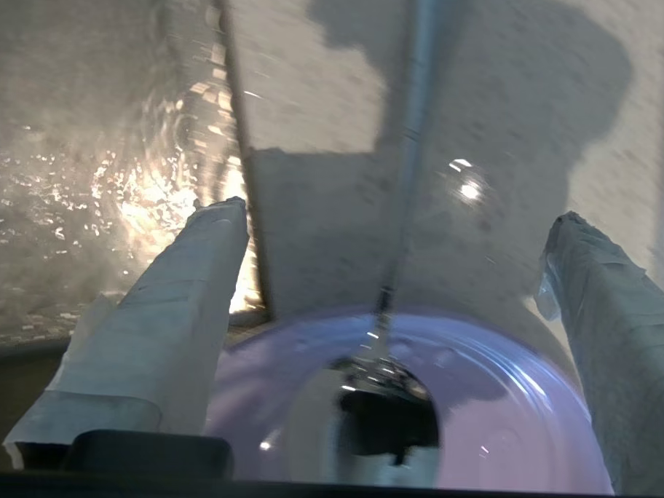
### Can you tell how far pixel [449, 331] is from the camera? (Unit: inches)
7 inches

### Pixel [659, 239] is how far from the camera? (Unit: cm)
19 centimetres

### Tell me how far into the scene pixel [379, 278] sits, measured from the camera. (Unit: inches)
7 inches

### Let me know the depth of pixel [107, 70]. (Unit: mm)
369 millimetres

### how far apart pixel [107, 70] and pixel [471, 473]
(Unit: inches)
15 inches

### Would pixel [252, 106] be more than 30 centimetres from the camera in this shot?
no

